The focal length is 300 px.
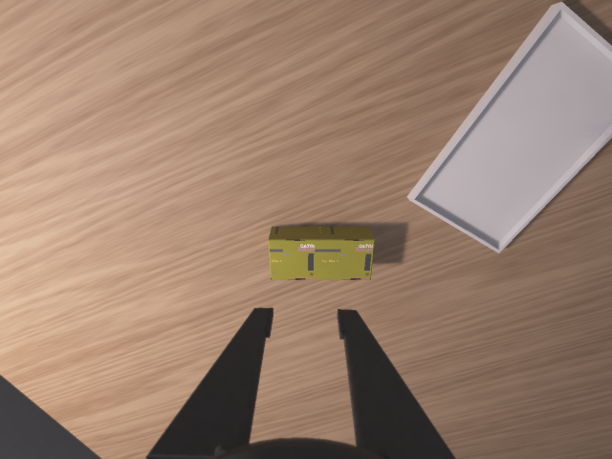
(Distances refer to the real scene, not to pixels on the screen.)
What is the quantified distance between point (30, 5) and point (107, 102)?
0.082 m

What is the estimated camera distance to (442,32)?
24.6cm

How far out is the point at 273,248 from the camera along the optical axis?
0.295 metres

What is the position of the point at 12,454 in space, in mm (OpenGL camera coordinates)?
(-1640, -1260, -1706)

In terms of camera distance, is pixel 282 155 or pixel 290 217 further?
pixel 290 217

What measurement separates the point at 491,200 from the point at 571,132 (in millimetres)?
85

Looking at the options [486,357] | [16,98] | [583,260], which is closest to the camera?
[16,98]

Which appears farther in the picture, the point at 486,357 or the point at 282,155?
the point at 486,357

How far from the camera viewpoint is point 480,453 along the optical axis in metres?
0.489

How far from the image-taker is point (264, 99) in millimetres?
268

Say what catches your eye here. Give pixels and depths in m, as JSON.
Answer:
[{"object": "tray", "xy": [525, 133], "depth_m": 0.276}, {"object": "box", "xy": [320, 252], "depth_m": 0.297}]

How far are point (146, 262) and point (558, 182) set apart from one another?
430 millimetres

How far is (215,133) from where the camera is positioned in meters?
0.280

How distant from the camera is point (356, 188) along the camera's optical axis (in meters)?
0.302

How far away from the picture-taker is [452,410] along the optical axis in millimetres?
445

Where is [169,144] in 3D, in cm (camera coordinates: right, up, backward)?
(-12.7, 7.9, -28.4)

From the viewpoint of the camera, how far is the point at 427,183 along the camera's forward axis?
0.971ft

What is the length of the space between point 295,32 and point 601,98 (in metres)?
0.269
